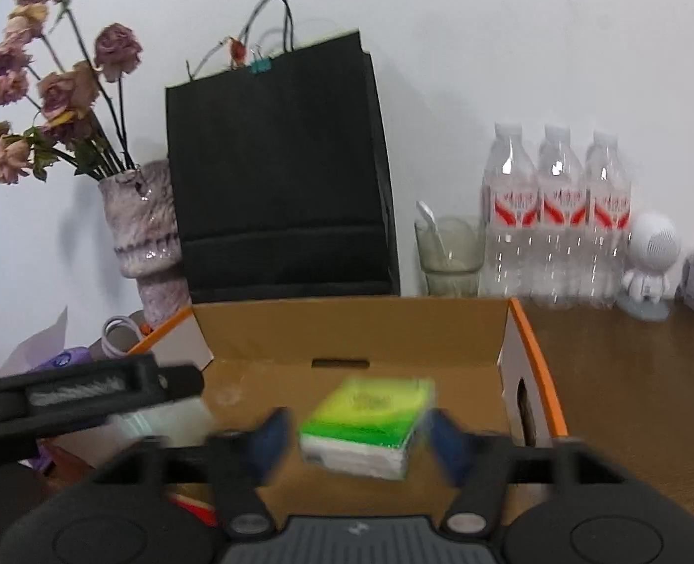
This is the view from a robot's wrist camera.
For this image, determine the depth of the white figurine located at (651, 262). Report lengths in inches. Format: JSON Answer: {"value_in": 13.5}
Give me the range from the camera to the surface at (478, 214). Report lengths in inches. Format: JSON Answer: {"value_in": 17.9}
I want to know how far the white figurine located at (651, 262) is from the surface at (478, 214). Report lengths in inches. Format: JSON Answer: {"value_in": 9.5}
